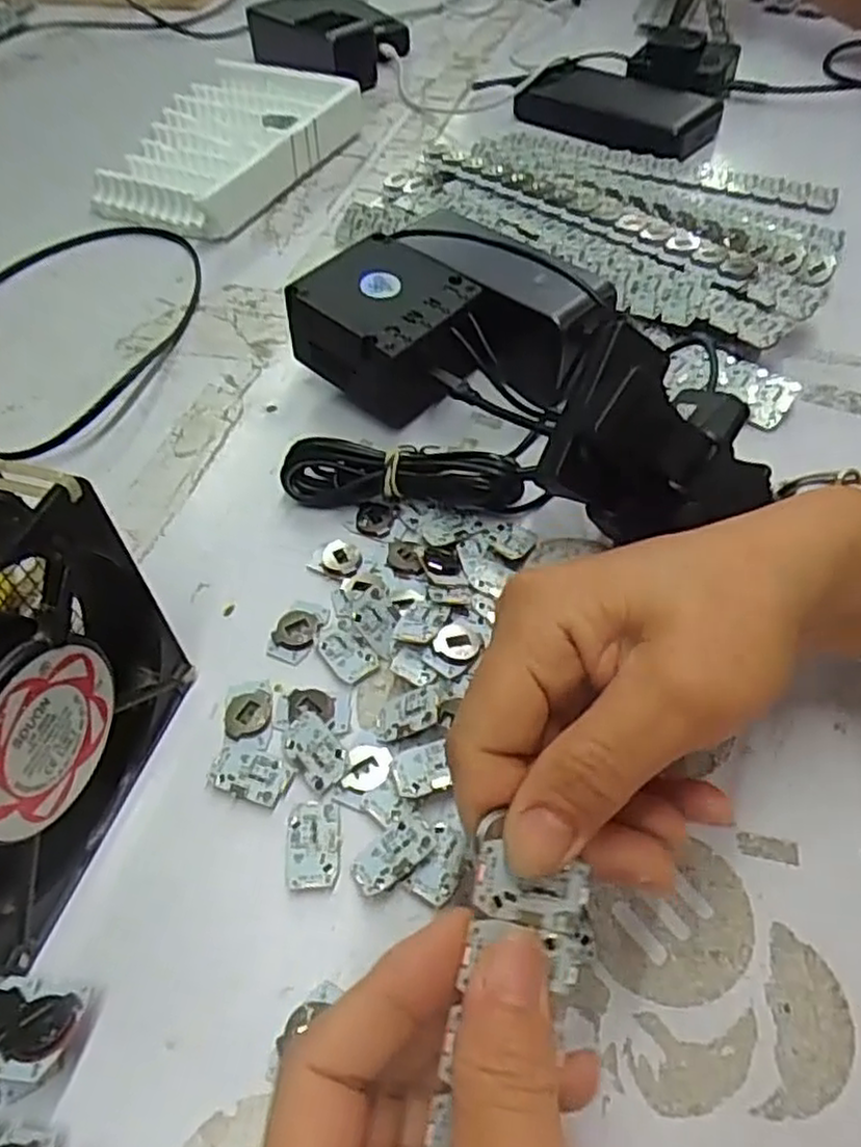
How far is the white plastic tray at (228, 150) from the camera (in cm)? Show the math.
Opposite edges: (92, 207), (360, 91)
Real span ≈ 23.3 cm
Span in pixels = √((360 - 92)² + (207 - 91)²) = 292 px
Focal length ≈ 750 px
Distance from the camera = focal length · real span / span in pixels = 750 · 23.3 / 292 = 59.8 cm
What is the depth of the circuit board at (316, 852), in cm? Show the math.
Opposite edges: (314, 801), (312, 891)
Real span ≈ 3.2 cm
Span in pixels = √((314 - 312)² + (891 - 801)²) = 90 px
Distance from the camera = focal length · real span / span in pixels = 750 · 3.2 / 90 = 26.7 cm
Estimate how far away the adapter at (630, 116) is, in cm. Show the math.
Opposite edges: (523, 87), (715, 136)
Real span ≈ 16.0 cm
Span in pixels = √((715 - 523)² + (136 - 87)²) = 198 px
Distance from the camera = focal length · real span / span in pixels = 750 · 16.0 / 198 = 60.6 cm
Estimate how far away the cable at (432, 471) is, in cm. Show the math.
Opposite edges: (283, 489), (552, 495)
Real span ≈ 12.5 cm
Span in pixels = √((552 - 283)² + (495 - 489)²) = 269 px
Distance from the camera = focal length · real span / span in pixels = 750 · 12.5 / 269 = 34.9 cm
